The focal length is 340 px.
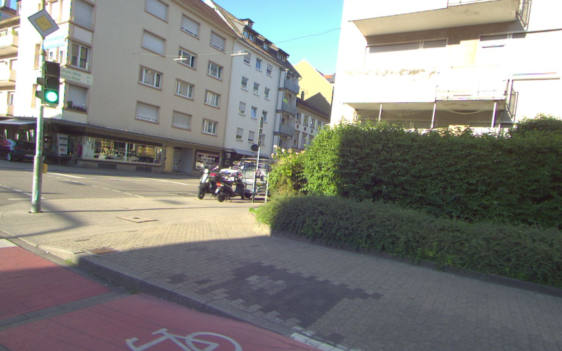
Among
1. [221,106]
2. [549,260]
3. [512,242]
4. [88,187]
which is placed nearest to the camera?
[549,260]

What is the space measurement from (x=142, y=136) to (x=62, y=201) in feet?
64.5

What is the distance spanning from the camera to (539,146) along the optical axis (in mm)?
6923

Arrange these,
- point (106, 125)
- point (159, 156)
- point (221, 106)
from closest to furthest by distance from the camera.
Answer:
point (106, 125)
point (159, 156)
point (221, 106)

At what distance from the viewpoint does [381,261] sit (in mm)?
5853

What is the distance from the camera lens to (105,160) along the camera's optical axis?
26.1 metres

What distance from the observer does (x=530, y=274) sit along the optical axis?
5.01 metres

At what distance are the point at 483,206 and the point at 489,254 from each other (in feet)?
7.80

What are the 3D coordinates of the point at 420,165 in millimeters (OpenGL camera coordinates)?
(3317, 241, -8190)

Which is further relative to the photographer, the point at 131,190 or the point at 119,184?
the point at 119,184

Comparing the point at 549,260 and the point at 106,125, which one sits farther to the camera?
the point at 106,125

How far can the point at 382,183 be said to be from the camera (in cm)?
868

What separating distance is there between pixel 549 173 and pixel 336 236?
440 centimetres

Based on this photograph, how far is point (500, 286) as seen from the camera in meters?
5.02

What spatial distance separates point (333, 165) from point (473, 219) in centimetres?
350

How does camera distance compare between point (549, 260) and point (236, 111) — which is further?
point (236, 111)

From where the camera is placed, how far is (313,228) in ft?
22.4

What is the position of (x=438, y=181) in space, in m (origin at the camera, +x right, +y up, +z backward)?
(3.67, -0.13, -8.01)

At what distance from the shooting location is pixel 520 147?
7.11 meters

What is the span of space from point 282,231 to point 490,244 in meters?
3.78

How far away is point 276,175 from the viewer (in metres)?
10.9

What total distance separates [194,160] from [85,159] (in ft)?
35.0

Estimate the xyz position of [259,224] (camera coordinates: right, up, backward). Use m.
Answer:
(-0.54, -1.16, -8.41)
